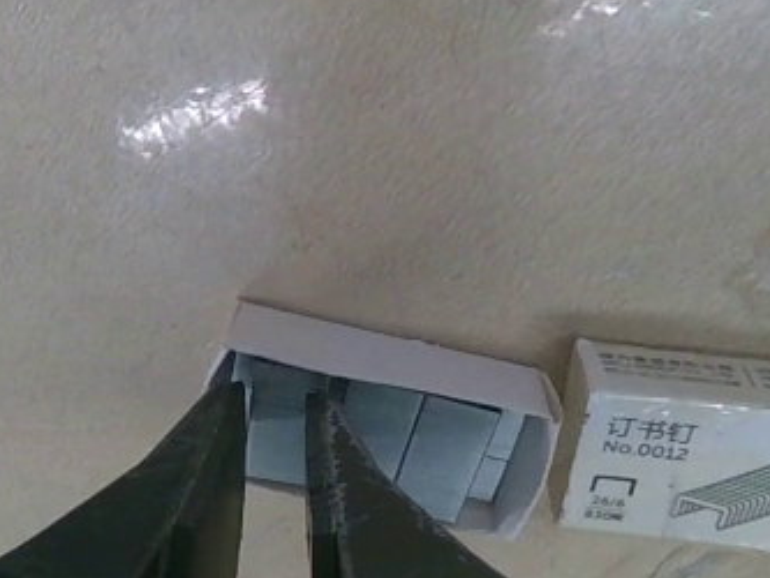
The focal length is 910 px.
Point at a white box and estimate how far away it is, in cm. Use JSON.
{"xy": [754, 454], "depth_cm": 13.8}
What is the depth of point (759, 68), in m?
0.12
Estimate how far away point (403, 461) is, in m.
0.15
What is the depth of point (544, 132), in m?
0.13
